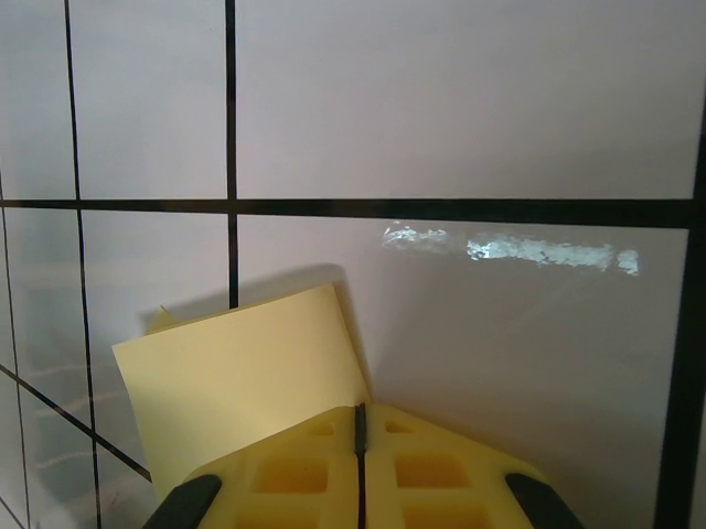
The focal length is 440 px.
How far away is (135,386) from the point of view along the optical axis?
0.440 feet

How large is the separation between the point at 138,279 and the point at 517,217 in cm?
13.0

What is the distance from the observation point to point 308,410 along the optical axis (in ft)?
0.333

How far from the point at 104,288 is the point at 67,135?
0.065 m

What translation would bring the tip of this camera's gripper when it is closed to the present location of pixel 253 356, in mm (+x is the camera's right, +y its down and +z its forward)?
(-27, -13, 15)

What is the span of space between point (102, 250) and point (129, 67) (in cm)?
6.8

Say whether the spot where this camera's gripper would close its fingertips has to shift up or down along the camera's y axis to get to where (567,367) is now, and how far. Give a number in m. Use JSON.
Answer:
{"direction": "up", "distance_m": 0.019}

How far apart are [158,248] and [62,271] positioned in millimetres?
85

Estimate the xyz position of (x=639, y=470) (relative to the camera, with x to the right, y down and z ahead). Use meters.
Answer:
(0.043, 0.030, 0.065)

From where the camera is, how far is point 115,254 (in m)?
0.160

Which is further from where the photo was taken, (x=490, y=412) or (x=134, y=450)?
(x=134, y=450)

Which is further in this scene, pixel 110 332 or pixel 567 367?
pixel 110 332

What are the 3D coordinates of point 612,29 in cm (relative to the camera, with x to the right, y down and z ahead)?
(3.7, -3.4, 6.2)

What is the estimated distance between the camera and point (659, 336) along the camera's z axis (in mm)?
62

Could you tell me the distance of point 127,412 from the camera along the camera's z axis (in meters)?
0.167

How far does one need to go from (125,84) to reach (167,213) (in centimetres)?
4.9

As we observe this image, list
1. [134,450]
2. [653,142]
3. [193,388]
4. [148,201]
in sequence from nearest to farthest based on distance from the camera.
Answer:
1. [653,142]
2. [193,388]
3. [148,201]
4. [134,450]

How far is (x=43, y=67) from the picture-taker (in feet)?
0.606

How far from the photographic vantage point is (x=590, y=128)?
0.212 feet

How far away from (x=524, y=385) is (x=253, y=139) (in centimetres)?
8.3

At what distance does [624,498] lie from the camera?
2.62 inches

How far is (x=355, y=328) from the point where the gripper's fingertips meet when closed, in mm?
22

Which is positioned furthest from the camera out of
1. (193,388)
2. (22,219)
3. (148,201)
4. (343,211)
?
(22,219)

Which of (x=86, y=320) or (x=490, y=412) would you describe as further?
(x=86, y=320)

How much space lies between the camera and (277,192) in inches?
4.16

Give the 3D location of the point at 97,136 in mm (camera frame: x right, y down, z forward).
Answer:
(-95, -50, 161)

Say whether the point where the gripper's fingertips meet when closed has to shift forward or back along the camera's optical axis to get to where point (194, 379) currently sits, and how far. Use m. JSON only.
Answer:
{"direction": "forward", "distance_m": 0.027}
